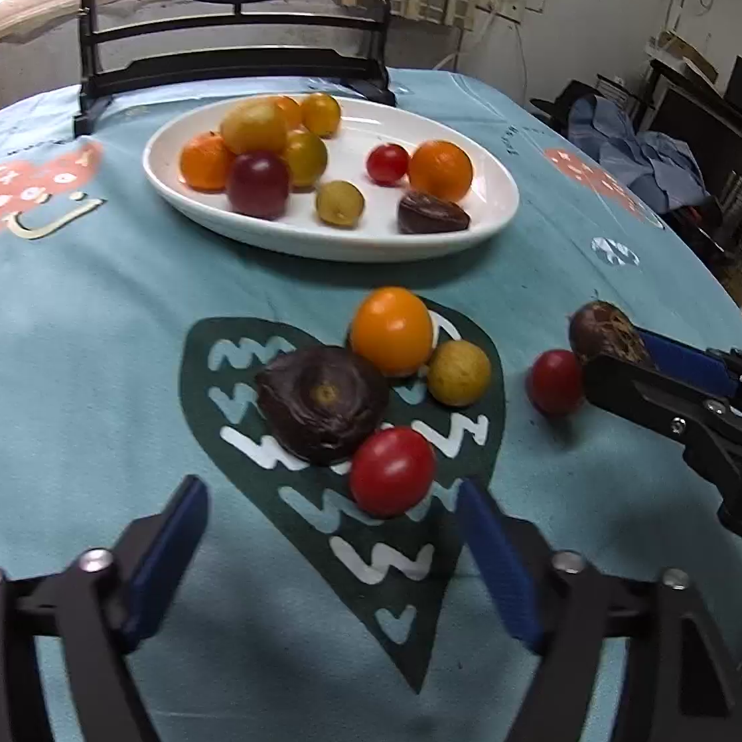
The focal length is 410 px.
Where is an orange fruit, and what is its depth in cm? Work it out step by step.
Position in the image: (391, 330)
Edges: (360, 304), (429, 358)
Span in pixels = sqrt((429 - 360)^2 + (358 - 304)^2) = 88 px
Actual span ≈ 3.4 cm
Distance = focal length * actual span / span in pixels = 410 * 3.4 / 88 = 15.8 cm
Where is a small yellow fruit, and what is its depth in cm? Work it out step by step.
Position in the image: (459, 373)
Edges: (444, 406), (472, 343)
Span in pixels = sqrt((472 - 444)^2 + (406 - 343)^2) = 69 px
Actual span ≈ 2.8 cm
Distance = focal length * actual span / span in pixels = 410 * 2.8 / 69 = 16.6 cm
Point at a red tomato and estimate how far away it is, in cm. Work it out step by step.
Position in the image: (391, 472)
Edges: (359, 508), (423, 437)
Span in pixels = sqrt((423 - 359)^2 + (508 - 437)^2) = 96 px
Actual span ≈ 3.1 cm
Distance = focal length * actual span / span in pixels = 410 * 3.1 / 96 = 13.2 cm
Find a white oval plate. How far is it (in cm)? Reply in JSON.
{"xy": [491, 170], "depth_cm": 26.4}
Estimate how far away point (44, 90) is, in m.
0.65
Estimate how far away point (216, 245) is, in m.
0.20
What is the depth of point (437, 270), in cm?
22.3
